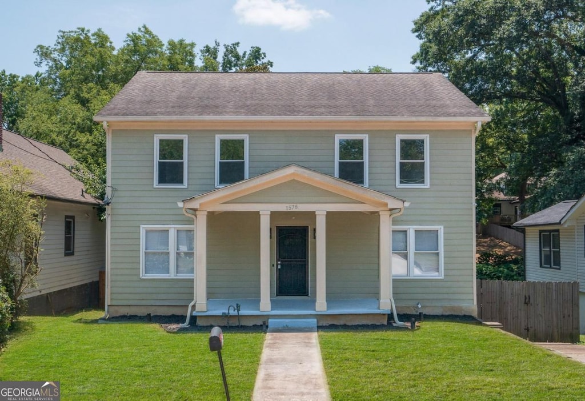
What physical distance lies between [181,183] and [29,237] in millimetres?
3914

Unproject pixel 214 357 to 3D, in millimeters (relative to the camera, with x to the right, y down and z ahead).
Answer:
(-1343, 2711, 9367)

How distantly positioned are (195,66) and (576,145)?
24.9 m

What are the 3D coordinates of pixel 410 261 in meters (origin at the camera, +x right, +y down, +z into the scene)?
(3.15, 1.64, 14.52)

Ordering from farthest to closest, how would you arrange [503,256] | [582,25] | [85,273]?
[503,256] > [582,25] > [85,273]

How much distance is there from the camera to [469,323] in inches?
527

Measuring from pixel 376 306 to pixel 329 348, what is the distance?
3.52 metres

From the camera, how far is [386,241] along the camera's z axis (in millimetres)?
13039

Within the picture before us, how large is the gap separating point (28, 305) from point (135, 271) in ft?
9.40

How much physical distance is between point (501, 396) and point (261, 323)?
21.4 ft

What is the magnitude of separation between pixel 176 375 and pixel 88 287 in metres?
10.8

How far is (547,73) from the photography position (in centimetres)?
2836

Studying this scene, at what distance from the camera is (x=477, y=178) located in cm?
3194

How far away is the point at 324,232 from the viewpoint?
1304cm

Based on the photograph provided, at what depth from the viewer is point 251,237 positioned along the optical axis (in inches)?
578

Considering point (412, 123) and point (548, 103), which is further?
point (548, 103)

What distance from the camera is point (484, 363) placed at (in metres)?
9.12

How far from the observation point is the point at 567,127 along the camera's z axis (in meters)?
26.3

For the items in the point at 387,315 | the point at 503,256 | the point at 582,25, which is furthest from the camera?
the point at 503,256

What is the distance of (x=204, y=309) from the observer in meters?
12.9

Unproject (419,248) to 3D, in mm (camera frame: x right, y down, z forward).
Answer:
(3404, 1293, 14562)

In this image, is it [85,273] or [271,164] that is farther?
[85,273]

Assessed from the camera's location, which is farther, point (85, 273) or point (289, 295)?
point (85, 273)
